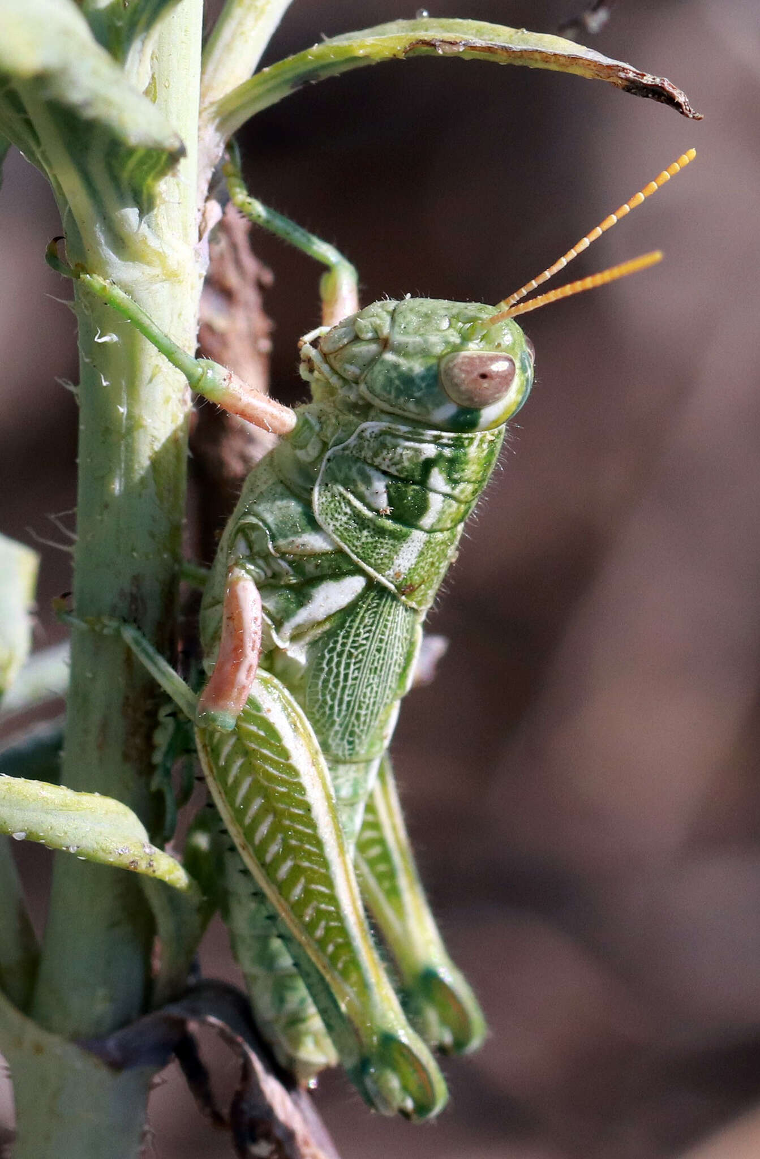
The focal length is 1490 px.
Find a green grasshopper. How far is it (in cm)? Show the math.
Position in the image: (343, 659)
Endpoints: (308, 1076), (350, 269)
Size in the image = √((350 − 308)² + (1076 − 269)²) = 808 px
Real size ≈ 2.8 cm
Depth = focal length × real size ÷ size in the image = 1490 × 2.8 ÷ 808 = 5.2 cm
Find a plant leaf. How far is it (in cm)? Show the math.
Position in the image: (443, 46)
Endpoints: (217, 102), (669, 81)
Size in the image = √((669 − 217)² + (102 − 81)²) = 452 px
Real size ≈ 1.3 cm
Depth = focal length × real size ÷ size in the image = 1490 × 1.3 ÷ 452 = 4.3 cm
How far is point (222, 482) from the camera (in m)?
0.06
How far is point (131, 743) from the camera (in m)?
0.05
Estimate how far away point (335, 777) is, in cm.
5.3
